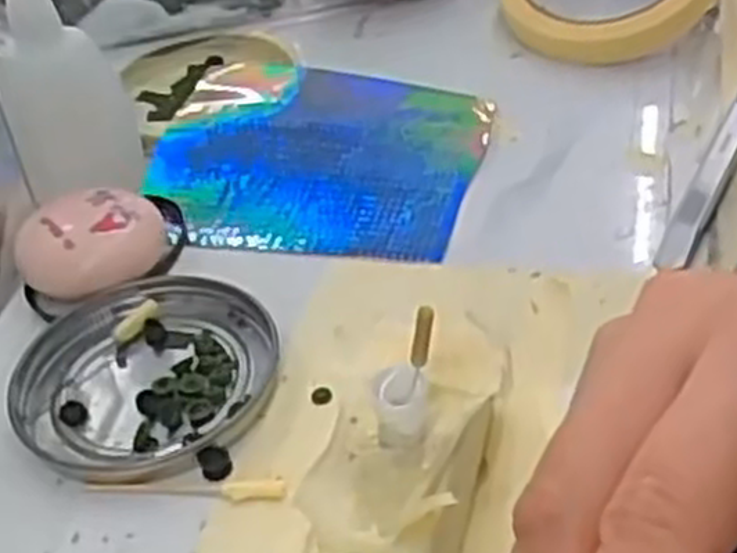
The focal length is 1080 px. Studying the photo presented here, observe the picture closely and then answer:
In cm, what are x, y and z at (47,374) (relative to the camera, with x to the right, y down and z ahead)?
(-10.1, 3.1, 35.3)

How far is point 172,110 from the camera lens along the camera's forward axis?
1.521 feet

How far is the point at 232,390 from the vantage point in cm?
33.7

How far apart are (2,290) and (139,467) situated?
0.102 metres

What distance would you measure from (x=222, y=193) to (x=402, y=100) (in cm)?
8.5

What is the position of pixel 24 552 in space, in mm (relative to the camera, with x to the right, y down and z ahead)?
(-92, 75, 303)

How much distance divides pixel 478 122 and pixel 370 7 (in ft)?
0.399

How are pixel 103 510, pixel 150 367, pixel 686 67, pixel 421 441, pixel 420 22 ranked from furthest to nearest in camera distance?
pixel 420 22 > pixel 686 67 > pixel 150 367 > pixel 103 510 > pixel 421 441

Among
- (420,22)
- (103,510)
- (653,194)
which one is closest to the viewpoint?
(103,510)

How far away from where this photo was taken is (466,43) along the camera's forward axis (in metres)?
0.489

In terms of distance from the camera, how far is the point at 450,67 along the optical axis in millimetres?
468

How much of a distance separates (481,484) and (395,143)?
0.167 metres

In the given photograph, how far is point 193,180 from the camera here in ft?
1.383

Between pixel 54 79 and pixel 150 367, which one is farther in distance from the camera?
pixel 54 79

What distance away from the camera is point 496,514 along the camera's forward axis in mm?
294

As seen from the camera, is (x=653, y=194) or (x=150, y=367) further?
(x=653, y=194)

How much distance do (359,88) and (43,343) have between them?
6.60 inches

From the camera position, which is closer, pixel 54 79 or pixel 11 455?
pixel 11 455

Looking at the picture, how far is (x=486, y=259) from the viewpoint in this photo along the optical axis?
370 millimetres

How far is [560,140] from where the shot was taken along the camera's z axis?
415 mm

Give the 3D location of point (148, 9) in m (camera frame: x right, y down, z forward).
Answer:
(-0.100, -0.124, 0.509)

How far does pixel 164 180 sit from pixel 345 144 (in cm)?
7.1

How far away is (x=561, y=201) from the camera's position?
38.9 cm
